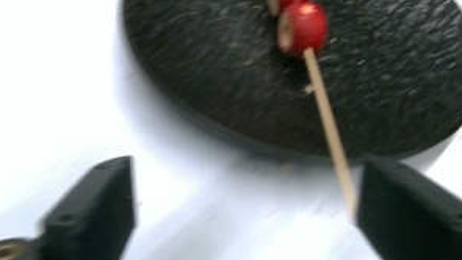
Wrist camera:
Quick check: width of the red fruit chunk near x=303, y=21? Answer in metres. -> That'd be about 0.03 metres.
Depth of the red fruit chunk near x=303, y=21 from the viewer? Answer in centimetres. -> It's 18 centimetres away.
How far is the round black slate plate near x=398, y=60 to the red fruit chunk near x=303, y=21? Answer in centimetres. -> Close to 7 centimetres.
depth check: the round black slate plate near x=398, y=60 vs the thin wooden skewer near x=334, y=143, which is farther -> My answer is the round black slate plate.
